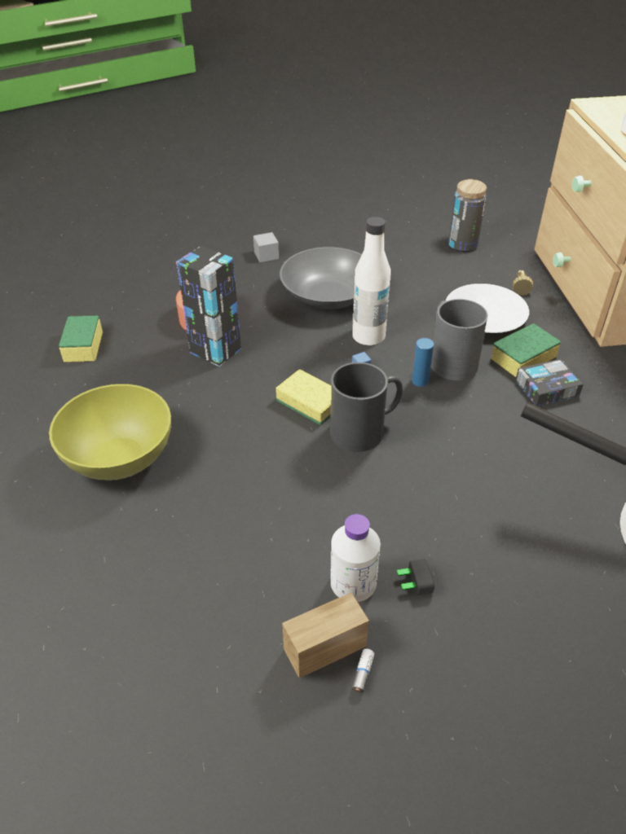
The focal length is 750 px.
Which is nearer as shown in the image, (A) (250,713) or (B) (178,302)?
(A) (250,713)

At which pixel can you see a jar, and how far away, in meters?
(467, 215), 1.512 meters

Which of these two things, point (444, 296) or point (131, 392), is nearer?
point (131, 392)

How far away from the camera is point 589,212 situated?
131.3cm

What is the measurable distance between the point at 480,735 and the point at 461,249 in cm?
102.4

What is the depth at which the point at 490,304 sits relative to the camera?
1.43 meters

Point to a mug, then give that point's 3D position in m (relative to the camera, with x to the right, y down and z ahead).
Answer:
(458, 341), at (0.238, -0.124, 1.222)

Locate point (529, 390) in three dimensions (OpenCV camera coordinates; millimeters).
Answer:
(360, -44, 1241)

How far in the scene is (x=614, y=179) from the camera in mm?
1221

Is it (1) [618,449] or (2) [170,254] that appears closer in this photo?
(1) [618,449]

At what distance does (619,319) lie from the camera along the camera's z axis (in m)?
1.31

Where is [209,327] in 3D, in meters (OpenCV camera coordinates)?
(-0.174, -0.150, 1.256)

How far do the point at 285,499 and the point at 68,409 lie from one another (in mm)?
363

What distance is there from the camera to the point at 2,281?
59.17 inches

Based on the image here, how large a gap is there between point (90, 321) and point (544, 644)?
3.035 ft

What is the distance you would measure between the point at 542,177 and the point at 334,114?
0.63 m

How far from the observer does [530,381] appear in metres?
1.24

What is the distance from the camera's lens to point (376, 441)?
1.16 metres

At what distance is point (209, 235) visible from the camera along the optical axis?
1628mm
